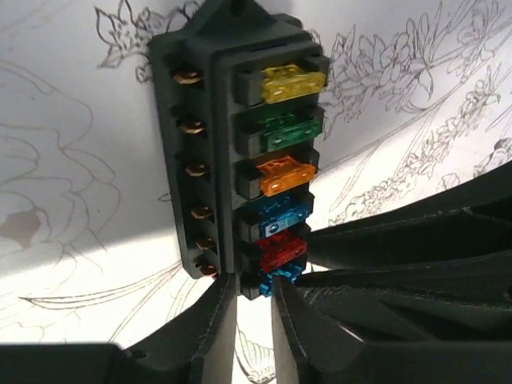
Would you need to slide right to line up with the green fuse at [289, 128]? Answer yes or no.
yes
Must the end effector translate rightward to align with the yellow fuse at [289, 81]? Answer yes or no.
yes
Sighting down the gripper, is the red fuse at [280, 248] within 0.8 centimetres of that line? Answer yes or no.
no
gap between jaw tips and the light blue fuse at [264, 288]? Report lengths in cm. Round it. Spell it out.
one centimetre
